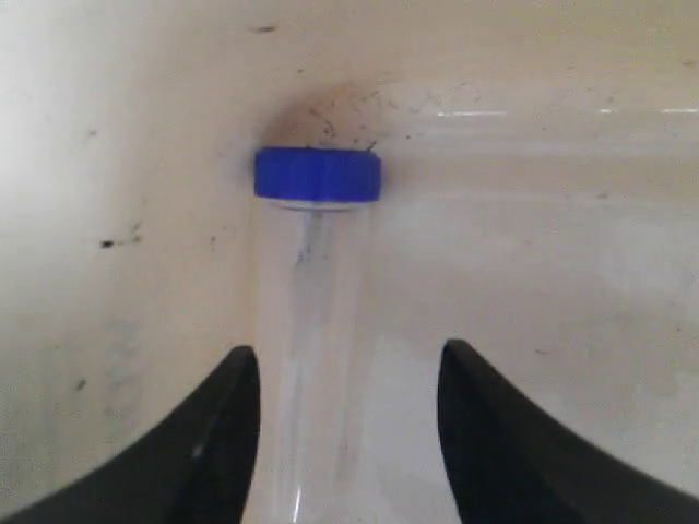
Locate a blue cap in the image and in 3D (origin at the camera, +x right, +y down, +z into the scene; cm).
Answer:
(317, 174), at (-0.7, -1.6, 13.1)

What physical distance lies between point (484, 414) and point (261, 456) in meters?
0.115

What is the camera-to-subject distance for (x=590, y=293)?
0.469 feet

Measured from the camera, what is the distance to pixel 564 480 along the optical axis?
2.69 inches

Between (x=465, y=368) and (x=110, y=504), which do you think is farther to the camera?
(x=465, y=368)

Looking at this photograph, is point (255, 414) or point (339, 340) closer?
point (255, 414)

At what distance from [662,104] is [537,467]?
0.102 metres

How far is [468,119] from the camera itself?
0.484 feet

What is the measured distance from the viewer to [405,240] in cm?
15.7

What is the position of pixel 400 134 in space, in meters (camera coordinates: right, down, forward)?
(0.015, -0.030, 0.153)

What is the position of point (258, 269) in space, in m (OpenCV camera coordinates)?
(-0.028, 0.009, 0.168)

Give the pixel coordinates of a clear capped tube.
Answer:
(310, 318)

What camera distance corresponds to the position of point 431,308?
0.515 ft

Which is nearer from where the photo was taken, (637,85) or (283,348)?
(637,85)

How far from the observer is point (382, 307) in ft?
0.530

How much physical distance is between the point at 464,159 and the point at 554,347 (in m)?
0.057

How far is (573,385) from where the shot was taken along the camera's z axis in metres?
0.147

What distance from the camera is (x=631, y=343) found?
0.141m

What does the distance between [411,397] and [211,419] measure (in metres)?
0.089
